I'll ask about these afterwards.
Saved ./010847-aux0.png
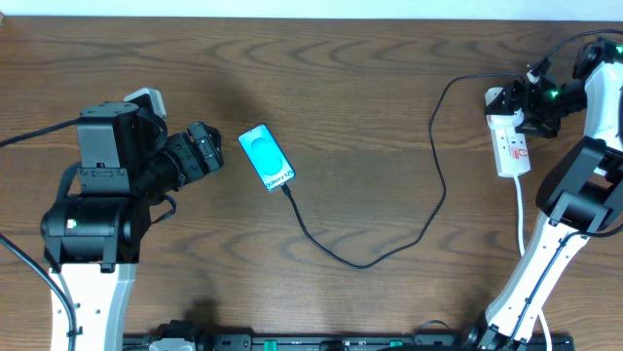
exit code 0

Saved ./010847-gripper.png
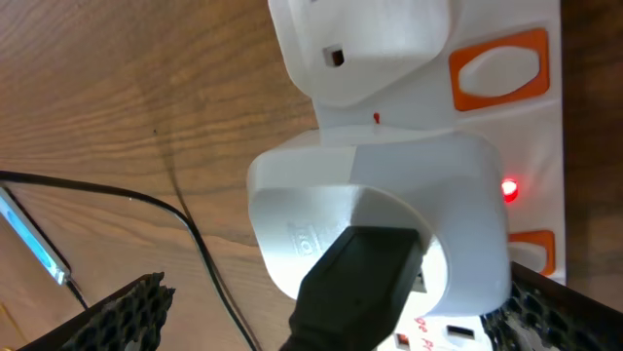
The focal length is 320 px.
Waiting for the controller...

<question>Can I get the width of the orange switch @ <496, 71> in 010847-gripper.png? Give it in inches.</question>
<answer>0.6 inches</answer>
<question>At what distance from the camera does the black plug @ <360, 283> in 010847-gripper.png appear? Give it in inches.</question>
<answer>2.1 inches</answer>
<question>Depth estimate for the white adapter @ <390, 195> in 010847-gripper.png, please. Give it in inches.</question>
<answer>2.6 inches</answer>
